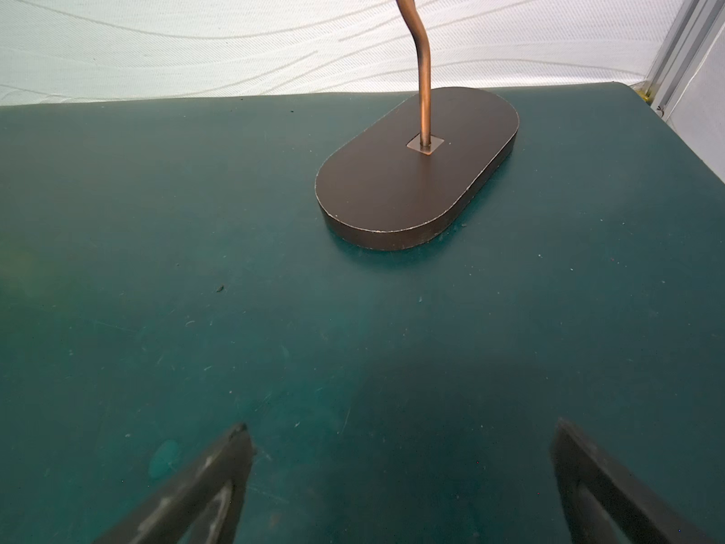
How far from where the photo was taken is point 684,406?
143 millimetres

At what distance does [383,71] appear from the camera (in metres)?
0.385

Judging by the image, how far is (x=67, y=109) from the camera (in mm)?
432

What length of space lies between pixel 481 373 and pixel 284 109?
0.366m

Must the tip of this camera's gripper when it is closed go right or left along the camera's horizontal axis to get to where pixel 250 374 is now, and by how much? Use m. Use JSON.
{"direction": "left", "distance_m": 0.075}

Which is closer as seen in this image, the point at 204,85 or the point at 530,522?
the point at 530,522

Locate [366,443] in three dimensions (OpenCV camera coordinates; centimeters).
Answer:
(0.3, 8.0, 15.7)

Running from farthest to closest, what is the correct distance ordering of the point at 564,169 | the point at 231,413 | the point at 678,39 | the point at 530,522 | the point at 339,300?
the point at 678,39 → the point at 564,169 → the point at 339,300 → the point at 231,413 → the point at 530,522

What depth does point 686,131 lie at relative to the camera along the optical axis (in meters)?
0.312

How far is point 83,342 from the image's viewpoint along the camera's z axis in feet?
0.705

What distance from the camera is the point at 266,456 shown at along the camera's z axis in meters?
0.160

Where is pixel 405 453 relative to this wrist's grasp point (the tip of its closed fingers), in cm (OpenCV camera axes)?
(1.0, 3.5, 5.6)

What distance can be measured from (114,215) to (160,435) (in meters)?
0.203

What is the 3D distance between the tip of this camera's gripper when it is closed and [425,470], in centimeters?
6.7

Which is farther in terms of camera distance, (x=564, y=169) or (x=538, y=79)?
(x=538, y=79)

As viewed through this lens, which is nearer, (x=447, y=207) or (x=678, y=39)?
(x=447, y=207)

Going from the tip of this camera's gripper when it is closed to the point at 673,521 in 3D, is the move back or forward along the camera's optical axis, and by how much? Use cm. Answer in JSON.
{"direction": "back", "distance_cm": 4.5}

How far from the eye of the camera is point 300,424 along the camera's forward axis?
0.548 ft

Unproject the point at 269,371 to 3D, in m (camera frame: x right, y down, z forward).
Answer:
(-0.053, 0.054, 0.187)

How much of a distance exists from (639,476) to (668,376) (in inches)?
2.27

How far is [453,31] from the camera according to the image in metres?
0.339

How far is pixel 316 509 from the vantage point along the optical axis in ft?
0.474

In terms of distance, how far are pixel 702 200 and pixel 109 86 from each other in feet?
2.287

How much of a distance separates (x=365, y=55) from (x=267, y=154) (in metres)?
0.177

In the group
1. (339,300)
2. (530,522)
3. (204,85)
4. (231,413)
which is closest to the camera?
(530,522)

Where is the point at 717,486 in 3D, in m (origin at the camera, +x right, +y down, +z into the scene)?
(0.162, 0.092, 0.123)

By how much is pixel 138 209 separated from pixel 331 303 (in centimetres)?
20.8
